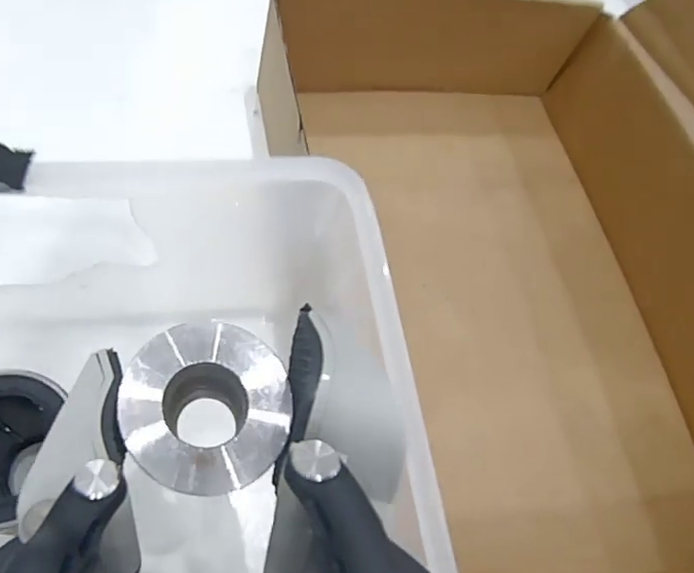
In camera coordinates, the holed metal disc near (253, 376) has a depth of 0.107 meters.
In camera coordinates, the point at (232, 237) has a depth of 0.197 meters.
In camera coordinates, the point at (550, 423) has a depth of 0.269 meters.
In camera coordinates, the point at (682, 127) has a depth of 0.311 meters.
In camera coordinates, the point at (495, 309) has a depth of 0.295 meters.
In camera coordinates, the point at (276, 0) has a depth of 0.278 meters.
